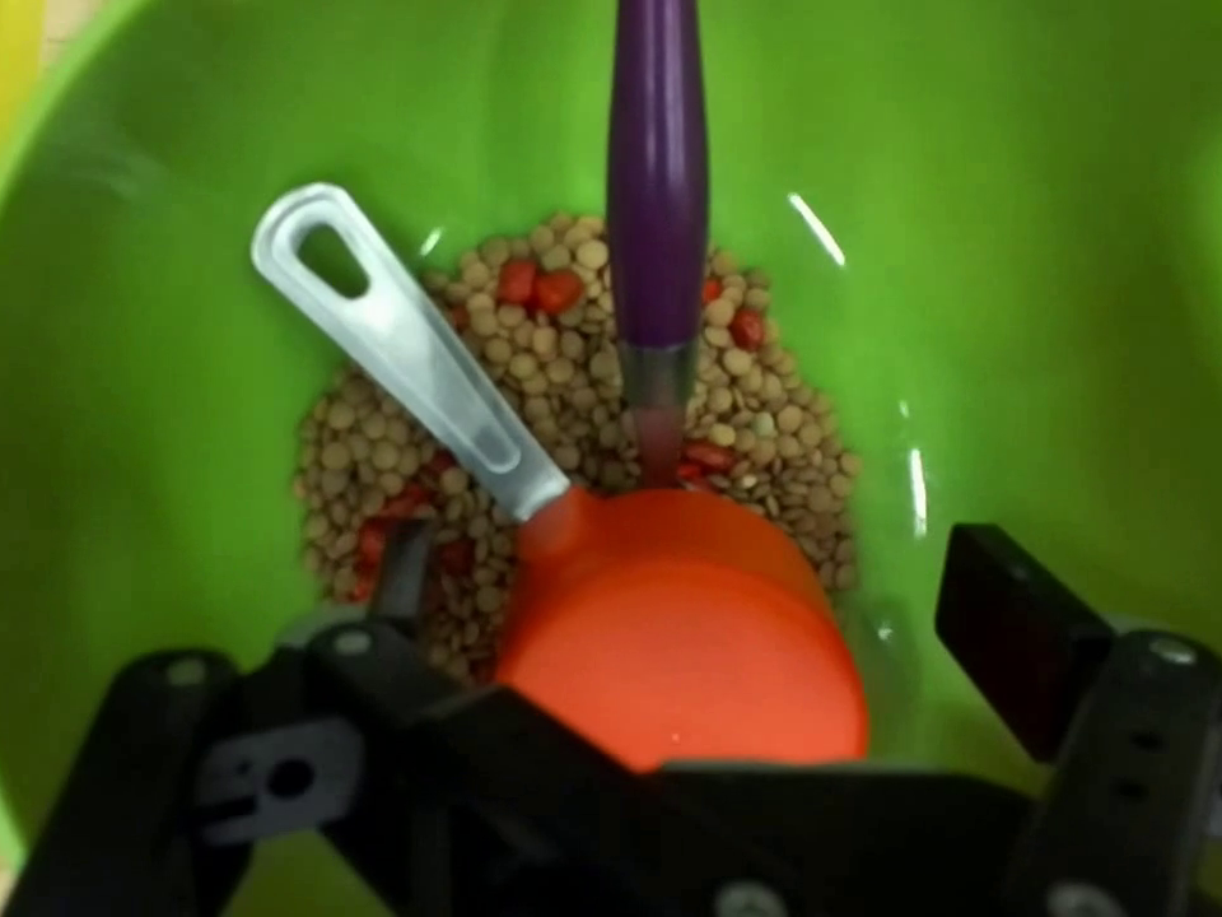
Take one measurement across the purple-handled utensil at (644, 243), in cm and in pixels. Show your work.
Actual size ~ 1.4 cm
Opposite edges: (610, 243), (707, 243)
Size in the image = 707 - 610 = 97 px
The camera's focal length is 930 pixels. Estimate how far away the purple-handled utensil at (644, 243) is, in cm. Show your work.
Depth = focal length * actual size / size in the image = 930 * 1.4 / 97 = 13.4 cm
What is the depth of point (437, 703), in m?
0.099
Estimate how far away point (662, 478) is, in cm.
17.5
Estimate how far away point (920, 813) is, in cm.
9.0
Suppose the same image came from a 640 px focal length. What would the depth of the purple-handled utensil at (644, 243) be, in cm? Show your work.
Depth = focal length * actual size / size in the image = 640 * 1.4 / 97 = 9.2 cm
